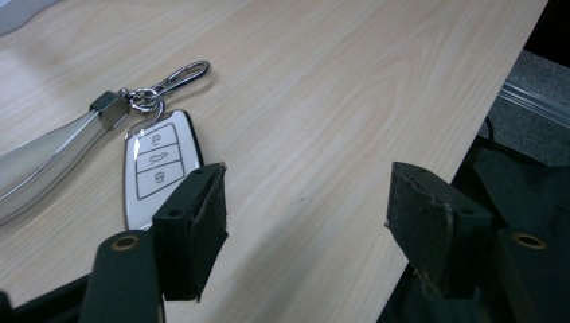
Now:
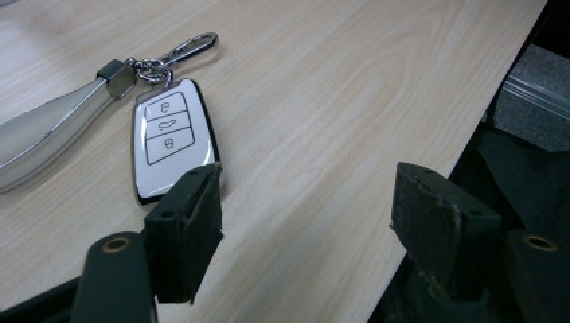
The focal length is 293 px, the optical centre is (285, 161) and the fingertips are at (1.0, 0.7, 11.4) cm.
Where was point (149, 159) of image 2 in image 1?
[140, 194]
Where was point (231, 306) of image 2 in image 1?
out of view
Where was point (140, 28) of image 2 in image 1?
[134, 57]
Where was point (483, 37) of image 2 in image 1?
[473, 59]
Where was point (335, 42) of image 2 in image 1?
[326, 67]
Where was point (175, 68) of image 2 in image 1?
[168, 98]
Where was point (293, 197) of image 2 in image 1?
[284, 227]
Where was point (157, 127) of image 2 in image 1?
[148, 160]
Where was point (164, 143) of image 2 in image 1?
[155, 177]
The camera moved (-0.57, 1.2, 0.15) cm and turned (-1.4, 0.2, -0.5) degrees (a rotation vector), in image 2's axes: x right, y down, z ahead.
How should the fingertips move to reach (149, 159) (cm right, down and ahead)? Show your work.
In image 1: (140, 194)
Lens distortion: small
Corrected for the turn = (140, 194) rotated by (1.4, -0.2, 0.5) degrees = (139, 186)
Shift in y = 186 - 159 = 27 px
Pixels from centre = 186 - 161 = 25 px
Depth = (focal length · move down - pixels from centre · move ahead) / shift = (293 · 1.2 - 25 · 0.15) / 27 = (351.6 - 3.75) / 27 = 347.85 / 27 = 12.9 cm
Right of the camera = (x - centre x) · depth / focal length = (149 - 285) · 12.9 / 293 = -6.0 cm
Down from the camera = (y - centre y) · depth / focal length = (159 - 161) · 12.9 / 293 = -0.1 cm
From the fingertips = (right, down, depth) - fingertips = (-6.0, -0.1, 12.9) - (1.0, 0.7, 11.4) = (-7.0, -0.8, 1.5) cm
Between the fingers? no
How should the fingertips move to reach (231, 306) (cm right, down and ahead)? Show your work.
In image 1: out of view, so can't triangulate
Depth by eye ≈ 11.9 cm
Right of the camera = (x - centre x) · depth / focal length = (231 - 285) · 11.9 / 293 = -2.2 cm
Down from the camera = (y - centre y) · depth / focal length = (306 - 161) · 11.9 / 293 = 5.9 cm
From the fingertips = (right, down, depth) - fingertips = (-2.2, 5.9, 11.9) - (1.0, 0.7, 11.4) = (-3.2, 5.2, 0.5) cm
Between the fingers? no
